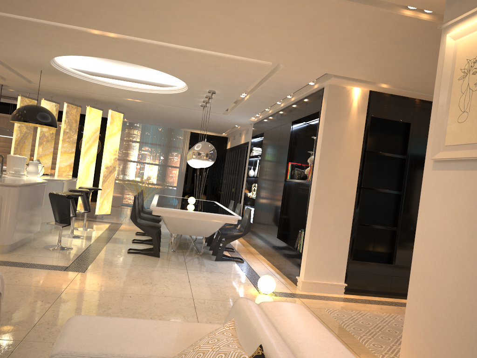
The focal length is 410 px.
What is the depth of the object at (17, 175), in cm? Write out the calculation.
Edges: (6, 173), (26, 176)
Physical size ≈ 30.1 cm
Size in pixels = sqrt((26 - 6)^2 + (176 - 173)^2) = 20 px
Distance = focal length * physical size / size in pixels = 410 * 30.1 / 20 = 617.0 cm
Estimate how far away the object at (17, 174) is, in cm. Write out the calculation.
Edges: (6, 173), (26, 175)
Physical size ≈ 30.1 cm
Size in pixels = sqrt((26 - 6)^2 + (175 - 173)^2) = 20 px
Distance = focal length * physical size / size in pixels = 410 * 30.1 / 20 = 617.0 cm
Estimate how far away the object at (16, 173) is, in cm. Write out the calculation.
Edges: (7, 172), (25, 174)
Physical size ≈ 27.9 cm
Size in pixels = sqrt((25 - 7)^2 + (174 - 172)^2) = 18 px
Distance = focal length * physical size / size in pixels = 410 * 27.9 / 18 = 635.5 cm
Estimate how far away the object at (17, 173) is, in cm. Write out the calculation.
Edges: (7, 172), (25, 173)
Physical size ≈ 26.8 cm
Size in pixels = sqrt((25 - 7)^2 + (173 - 172)^2) = 18 px
Distance = focal length * physical size / size in pixels = 410 * 26.8 / 18 = 610.4 cm
